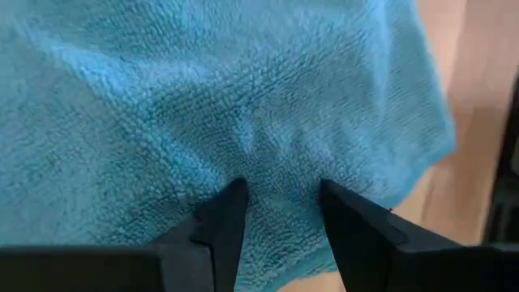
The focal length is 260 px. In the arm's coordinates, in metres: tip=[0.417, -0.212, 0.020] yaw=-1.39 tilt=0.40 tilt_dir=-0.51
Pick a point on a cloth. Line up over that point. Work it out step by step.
Cloth: pixel (279, 175)
Where the gripper would land: (285, 194)
Offset right in the image ≈ -0.002 m
Offset up in the image ≈ 0.009 m
Image right, in the arm's axes = (cos(yaw), sin(yaw)) = (cos(-1.39), sin(-1.39)) = (0.180, -0.984)
Image up, in the arm's axes = (-sin(yaw), cos(yaw)) = (0.984, 0.180)
Move = offset right × image right + offset up × image up = -0.002 × (0.180, -0.984) + 0.009 × (0.984, 0.180) = (0.008, 0.004) m
Goal = tip + move = (0.417, -0.212) + (0.008, 0.004) = (0.425, -0.208) m
Length of the move = √(0.008² + 0.004²) = 0.009 m
Already lined up (within 0.02 m)? 0.009 < 0.02, so yes
